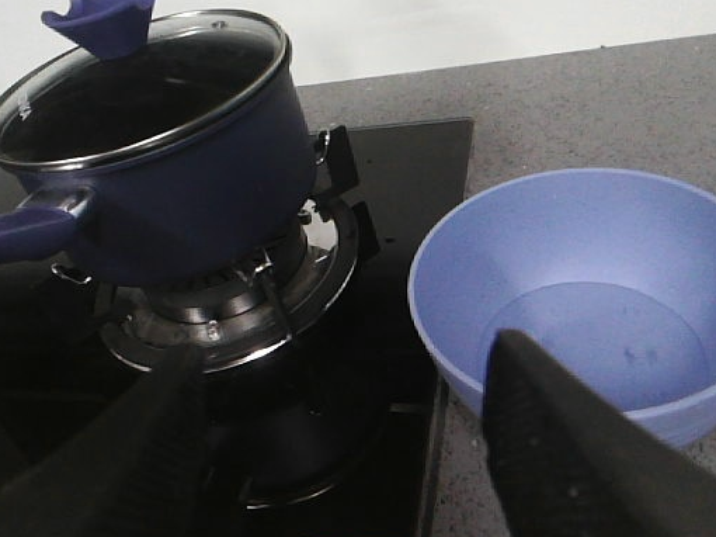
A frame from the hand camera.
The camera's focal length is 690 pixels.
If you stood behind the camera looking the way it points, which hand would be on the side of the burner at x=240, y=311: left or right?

left

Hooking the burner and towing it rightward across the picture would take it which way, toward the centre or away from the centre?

toward the centre

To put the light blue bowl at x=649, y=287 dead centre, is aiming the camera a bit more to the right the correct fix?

yes

